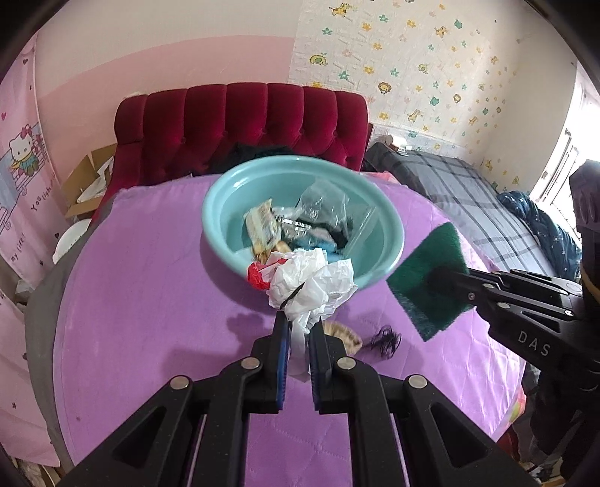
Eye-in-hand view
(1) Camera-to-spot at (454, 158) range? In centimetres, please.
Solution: 145.8 cm
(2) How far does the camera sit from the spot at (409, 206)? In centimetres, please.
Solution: 49.0 cm
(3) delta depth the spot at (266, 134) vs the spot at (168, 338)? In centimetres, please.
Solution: 70.3 cm
